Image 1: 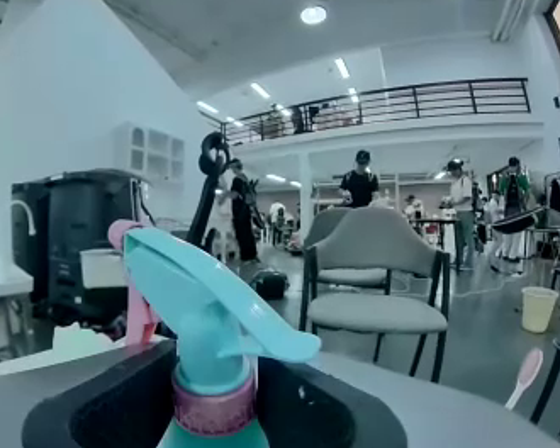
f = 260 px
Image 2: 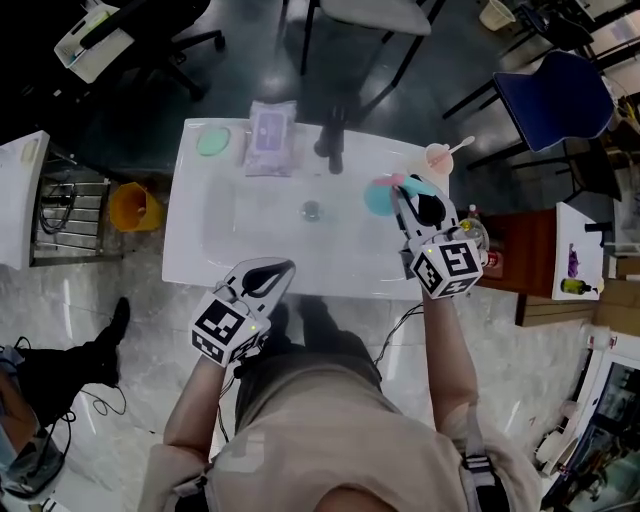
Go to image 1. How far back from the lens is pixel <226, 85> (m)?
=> 6.3 metres
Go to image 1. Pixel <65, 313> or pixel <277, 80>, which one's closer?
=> Pixel <65, 313>
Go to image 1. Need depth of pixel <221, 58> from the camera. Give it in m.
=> 6.2 metres
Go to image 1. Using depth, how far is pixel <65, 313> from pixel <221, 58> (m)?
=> 7.2 metres
